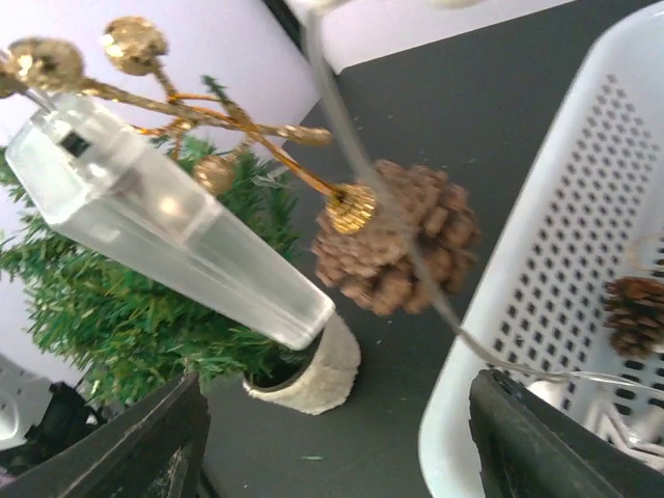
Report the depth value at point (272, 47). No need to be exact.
~84 cm.
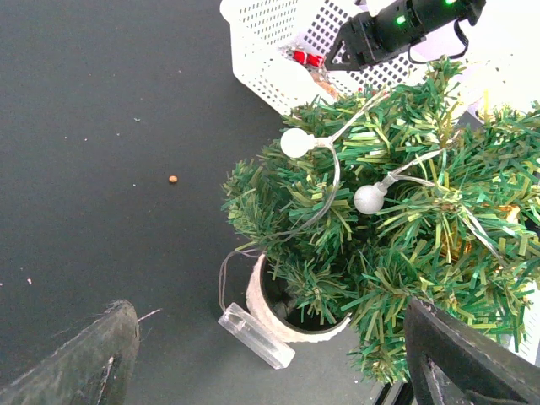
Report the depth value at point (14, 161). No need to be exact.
~34 cm.
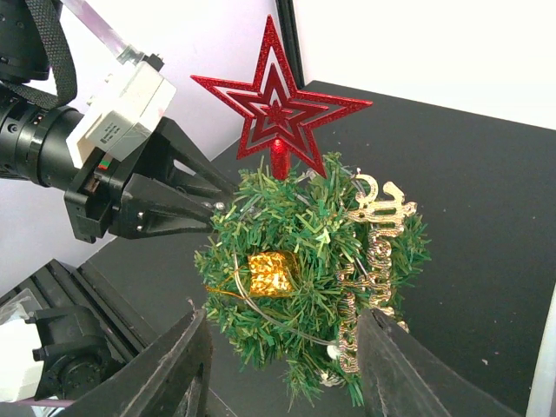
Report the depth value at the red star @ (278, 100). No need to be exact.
~17 cm.
